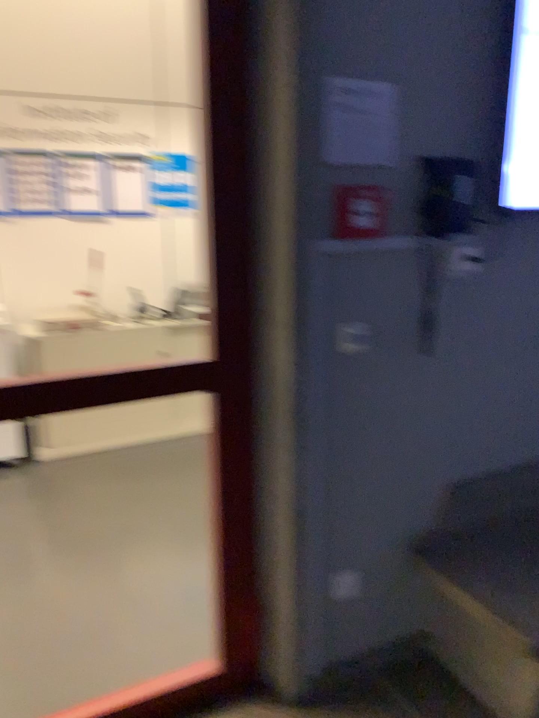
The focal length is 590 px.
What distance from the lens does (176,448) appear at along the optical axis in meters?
3.64

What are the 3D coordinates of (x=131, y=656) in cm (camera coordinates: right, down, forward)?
(-46, 102, 200)

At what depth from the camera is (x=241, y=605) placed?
1.86 metres

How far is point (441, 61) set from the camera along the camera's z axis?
1662mm

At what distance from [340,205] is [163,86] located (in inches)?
112

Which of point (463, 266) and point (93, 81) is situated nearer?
point (463, 266)

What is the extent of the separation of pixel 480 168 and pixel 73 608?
2.10 metres

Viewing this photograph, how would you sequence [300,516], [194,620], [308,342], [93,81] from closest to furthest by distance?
[308,342], [300,516], [194,620], [93,81]

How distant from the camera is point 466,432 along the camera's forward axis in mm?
2064

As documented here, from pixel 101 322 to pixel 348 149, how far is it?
267 cm

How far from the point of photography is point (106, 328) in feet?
12.7

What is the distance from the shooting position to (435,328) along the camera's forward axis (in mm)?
1888

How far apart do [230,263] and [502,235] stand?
3.06 ft

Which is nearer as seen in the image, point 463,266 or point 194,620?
point 463,266

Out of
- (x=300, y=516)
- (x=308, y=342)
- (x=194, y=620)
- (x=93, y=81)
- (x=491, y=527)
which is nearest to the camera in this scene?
(x=308, y=342)

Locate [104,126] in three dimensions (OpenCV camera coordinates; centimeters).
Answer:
(-106, -145, 384)

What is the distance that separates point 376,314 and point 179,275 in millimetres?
2760

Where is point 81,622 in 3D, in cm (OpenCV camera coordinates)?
(-68, 99, 216)

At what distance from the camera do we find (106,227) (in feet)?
13.1

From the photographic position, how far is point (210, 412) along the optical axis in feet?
5.53

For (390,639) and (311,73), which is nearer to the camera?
(311,73)

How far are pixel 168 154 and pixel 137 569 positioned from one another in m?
2.74

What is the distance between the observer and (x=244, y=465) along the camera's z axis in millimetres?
1741
